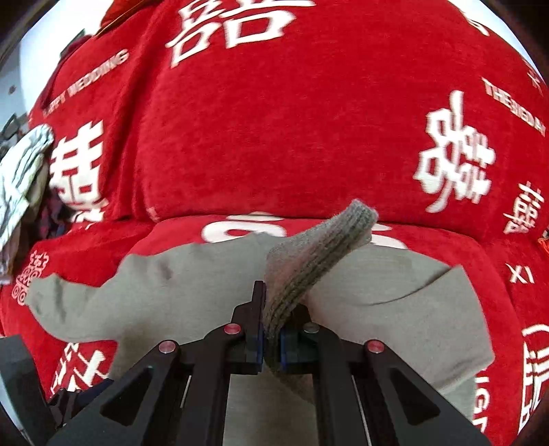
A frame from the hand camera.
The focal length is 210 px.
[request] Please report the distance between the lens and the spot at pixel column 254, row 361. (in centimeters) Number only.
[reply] 6.7
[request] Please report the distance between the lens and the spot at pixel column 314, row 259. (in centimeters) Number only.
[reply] 7.7
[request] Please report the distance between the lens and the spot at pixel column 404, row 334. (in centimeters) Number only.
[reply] 17.4
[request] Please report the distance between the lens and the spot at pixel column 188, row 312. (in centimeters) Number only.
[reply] 22.1
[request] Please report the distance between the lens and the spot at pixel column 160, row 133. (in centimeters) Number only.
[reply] 29.9
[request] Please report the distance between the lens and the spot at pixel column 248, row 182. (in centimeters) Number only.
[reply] 31.3
